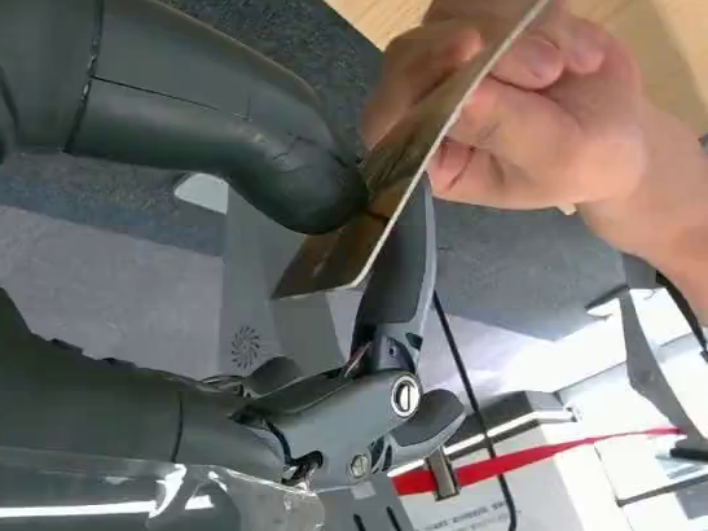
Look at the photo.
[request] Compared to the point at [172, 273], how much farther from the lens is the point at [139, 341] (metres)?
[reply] Approximately 0.34 metres
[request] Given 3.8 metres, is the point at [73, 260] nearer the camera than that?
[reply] Yep
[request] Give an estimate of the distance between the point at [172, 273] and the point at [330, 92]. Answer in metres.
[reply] Approximately 0.87 metres
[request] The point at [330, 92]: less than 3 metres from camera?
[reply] Yep
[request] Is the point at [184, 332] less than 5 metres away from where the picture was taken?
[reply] Yep
